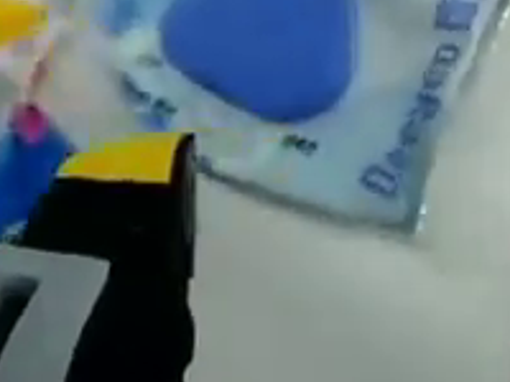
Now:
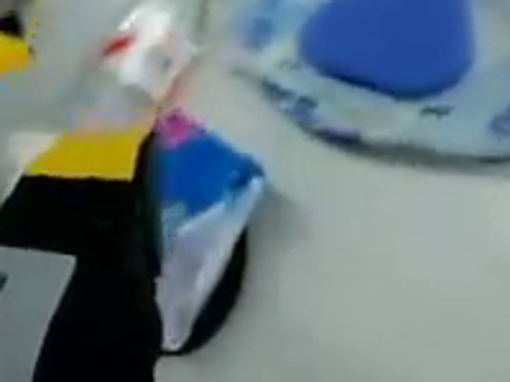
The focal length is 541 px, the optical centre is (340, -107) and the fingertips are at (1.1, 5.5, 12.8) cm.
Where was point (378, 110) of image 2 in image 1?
[236, 132]
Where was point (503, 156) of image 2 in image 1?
[377, 219]
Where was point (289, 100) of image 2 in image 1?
[146, 104]
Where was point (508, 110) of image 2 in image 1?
[386, 160]
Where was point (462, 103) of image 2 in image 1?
[333, 138]
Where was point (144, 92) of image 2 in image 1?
[8, 77]
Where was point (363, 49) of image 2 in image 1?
[227, 51]
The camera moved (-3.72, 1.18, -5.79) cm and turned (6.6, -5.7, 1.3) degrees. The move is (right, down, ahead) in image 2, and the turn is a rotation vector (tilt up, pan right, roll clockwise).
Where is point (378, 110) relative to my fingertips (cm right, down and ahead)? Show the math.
Match in image 1: (236, 132)
Lens distortion: noticeable, but triangulation still works here
Without the rotation = (236, 132) rotated by (-6.6, 5.7, -1.3) degrees = (293, 209)
Shift in y = 209 − 110 = 99 px
Pixels from centre = 209 − (-107) = 316 px
Depth = (focal length × move down − pixels from centre × move ahead) / shift = (541 × 1.18 − 316 × (-5.79)) / 99 = (638.38 − (-1829.64)) / 99 = 2468.02 / 99 = 24.9 cm
Right of the camera ≈ 1.9 cm
Down from the camera ≈ 10.7 cm
From the fingertips = (right, down, depth) − fingertips = (1.9, 10.7, 24.9) − (1.1, 5.5, 12.8) = (0.8, 5.2, 12.1) cm
If I closed now, would that point be between the fingertips? no
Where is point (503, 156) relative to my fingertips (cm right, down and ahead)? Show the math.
Match in image 1: (377, 219)
Lens distortion: noticeable, but triangulation still works here
Without the rotation = (377, 219) rotated by (-6.6, 5.7, -1.3) degrees = (446, 314)
Shift in y = 314 − 156 = 158 px
Pixels from centre = 314 − (-107) = 421 px
Depth = (focal length × move down − pixels from centre × move ahead) / shift = (541 × 1.18 − 421 × (-5.79)) / 158 = (638.38 − (-2437.59)) / 158 = 3075.97 / 158 = 19.5 cm
Right of the camera ≈ 6.7 cm
Down from the camera ≈ 10.8 cm
From the fingertips = (right, down, depth) − fingertips = (6.7, 10.8, 19.5) − (1.1, 5.5, 12.8) = (5.6, 5.3, 6.7) cm
If I closed now, would that point be between the fingertips? no
